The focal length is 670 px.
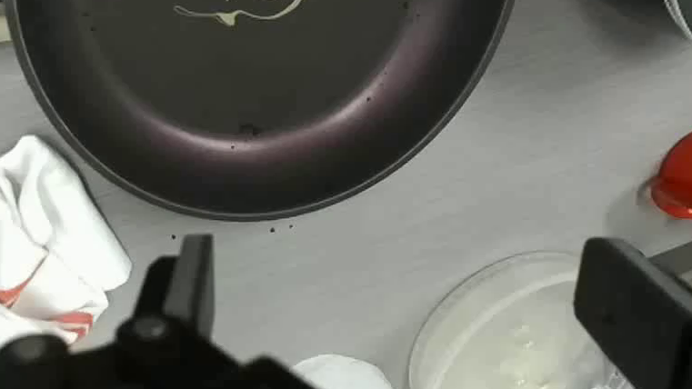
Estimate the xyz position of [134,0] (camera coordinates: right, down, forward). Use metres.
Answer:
(-0.132, -0.121, 0.402)

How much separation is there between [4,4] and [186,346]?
28.9 centimetres

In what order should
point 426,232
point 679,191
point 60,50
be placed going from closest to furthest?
point 60,50, point 426,232, point 679,191

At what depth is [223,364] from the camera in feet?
0.33

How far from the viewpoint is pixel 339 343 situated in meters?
0.62

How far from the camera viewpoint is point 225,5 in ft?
1.40

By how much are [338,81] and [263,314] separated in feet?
0.70

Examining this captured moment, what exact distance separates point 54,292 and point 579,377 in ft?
1.88

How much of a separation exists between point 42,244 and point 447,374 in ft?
1.35

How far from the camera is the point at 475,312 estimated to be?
649 millimetres

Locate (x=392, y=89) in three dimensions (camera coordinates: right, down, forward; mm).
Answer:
(33, -78, 499)

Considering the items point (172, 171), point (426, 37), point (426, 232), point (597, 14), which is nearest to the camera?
point (172, 171)

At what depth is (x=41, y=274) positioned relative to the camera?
1.419 ft

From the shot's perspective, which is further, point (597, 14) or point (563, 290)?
point (563, 290)

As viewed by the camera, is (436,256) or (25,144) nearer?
(25,144)

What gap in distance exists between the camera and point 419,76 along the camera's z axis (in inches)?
19.44

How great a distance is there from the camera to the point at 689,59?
1.978 feet

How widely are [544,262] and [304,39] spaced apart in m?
0.34

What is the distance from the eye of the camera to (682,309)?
136 mm

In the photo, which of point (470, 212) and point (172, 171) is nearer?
point (172, 171)

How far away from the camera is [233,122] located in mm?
472

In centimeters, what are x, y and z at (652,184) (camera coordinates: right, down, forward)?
(28.5, -1.0, 66.4)

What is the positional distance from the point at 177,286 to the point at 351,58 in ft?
1.23
